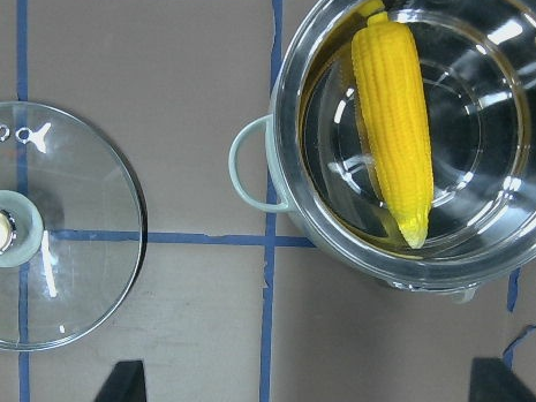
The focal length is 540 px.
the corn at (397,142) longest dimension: 18.7 cm
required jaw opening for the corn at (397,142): 5.2 cm
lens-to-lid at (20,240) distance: 47.3 cm
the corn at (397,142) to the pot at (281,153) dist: 9.9 cm
